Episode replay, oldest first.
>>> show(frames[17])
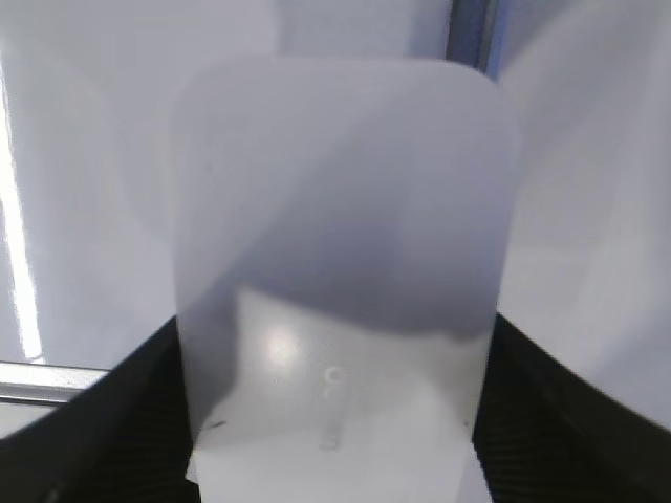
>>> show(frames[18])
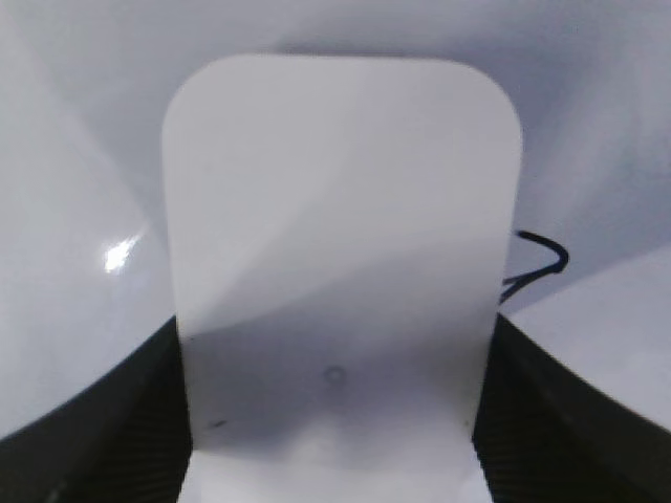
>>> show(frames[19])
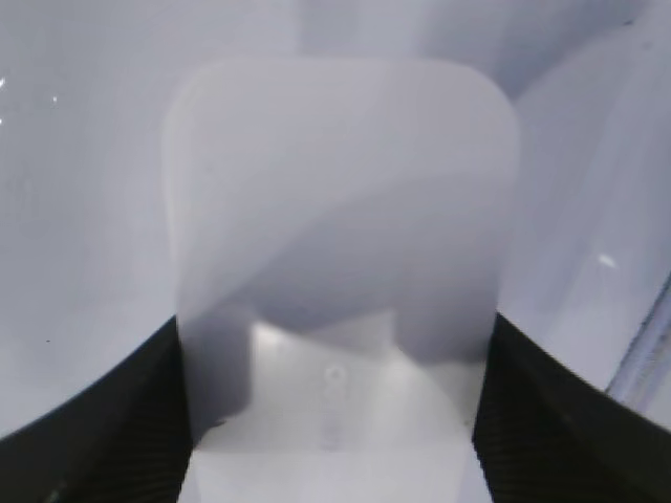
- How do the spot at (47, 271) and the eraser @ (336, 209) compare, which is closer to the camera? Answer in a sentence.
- Of the spot at (47, 271) and the eraser @ (336, 209), the shallower in depth is the eraser @ (336, 209).
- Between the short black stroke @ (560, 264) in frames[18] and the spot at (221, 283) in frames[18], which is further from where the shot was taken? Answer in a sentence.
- In terms of distance to the camera, between the spot at (221, 283) in frames[18] and the short black stroke @ (560, 264) in frames[18] the larger belongs to the short black stroke @ (560, 264) in frames[18].
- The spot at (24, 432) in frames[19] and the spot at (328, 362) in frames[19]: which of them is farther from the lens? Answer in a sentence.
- Between the spot at (24, 432) in frames[19] and the spot at (328, 362) in frames[19], the one lying at greater depth is the spot at (328, 362) in frames[19].
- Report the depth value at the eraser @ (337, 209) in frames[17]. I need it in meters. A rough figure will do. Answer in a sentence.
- The camera sees the eraser @ (337, 209) in frames[17] at a depth of 0.10 m.
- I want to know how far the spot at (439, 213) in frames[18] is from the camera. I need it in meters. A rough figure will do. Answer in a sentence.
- The spot at (439, 213) in frames[18] appears at a camera distance of 0.09 m.
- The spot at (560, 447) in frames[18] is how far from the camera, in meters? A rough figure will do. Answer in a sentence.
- The distance between the lens and the spot at (560, 447) in frames[18] is 0.07 m.
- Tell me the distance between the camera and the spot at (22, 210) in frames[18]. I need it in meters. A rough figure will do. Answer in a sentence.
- Looking through the camera, the spot at (22, 210) in frames[18] is about 0.14 m away.
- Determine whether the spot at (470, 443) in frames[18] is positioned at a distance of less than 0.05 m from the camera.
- No
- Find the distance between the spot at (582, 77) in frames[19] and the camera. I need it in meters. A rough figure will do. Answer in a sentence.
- The spot at (582, 77) in frames[19] sits 0.18 m from the camera.
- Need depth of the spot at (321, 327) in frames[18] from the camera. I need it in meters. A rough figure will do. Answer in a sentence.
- The picture puts the spot at (321, 327) in frames[18] at a depth of 0.10 m.
